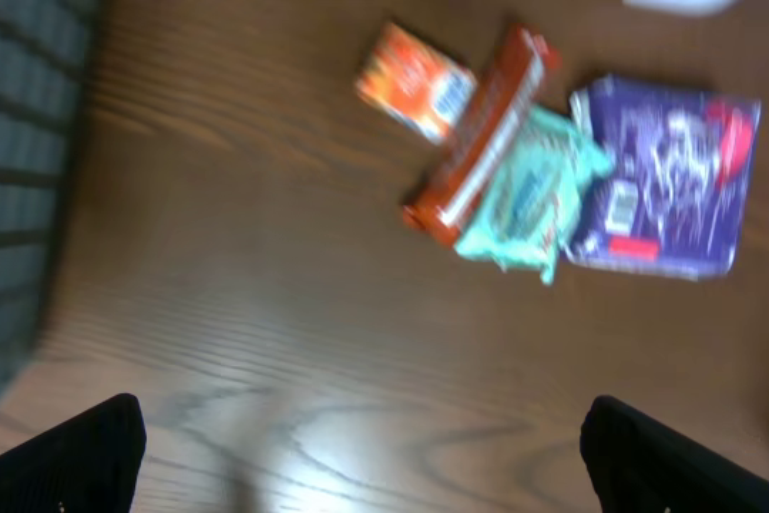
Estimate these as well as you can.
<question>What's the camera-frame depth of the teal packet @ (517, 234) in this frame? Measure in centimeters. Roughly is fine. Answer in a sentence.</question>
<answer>Looking through the camera, the teal packet @ (517, 234) is about 35 cm away.</answer>
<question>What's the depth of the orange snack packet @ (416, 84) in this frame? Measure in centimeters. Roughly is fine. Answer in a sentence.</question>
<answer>Looking through the camera, the orange snack packet @ (416, 84) is about 34 cm away.</answer>
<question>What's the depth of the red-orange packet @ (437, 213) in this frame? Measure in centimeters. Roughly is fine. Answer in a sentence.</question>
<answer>Looking through the camera, the red-orange packet @ (437, 213) is about 35 cm away.</answer>
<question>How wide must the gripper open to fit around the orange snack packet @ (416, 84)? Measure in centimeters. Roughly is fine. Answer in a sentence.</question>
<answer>The real width of the orange snack packet @ (416, 84) is roughly 6 cm.</answer>
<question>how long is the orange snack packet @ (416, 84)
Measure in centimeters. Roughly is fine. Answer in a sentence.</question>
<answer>The longest measurement of the orange snack packet @ (416, 84) is around 8 cm.</answer>
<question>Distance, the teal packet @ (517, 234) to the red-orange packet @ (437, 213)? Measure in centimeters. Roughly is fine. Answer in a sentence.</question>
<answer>The real-world distance between the teal packet @ (517, 234) and the red-orange packet @ (437, 213) is approximately 6 cm.</answer>
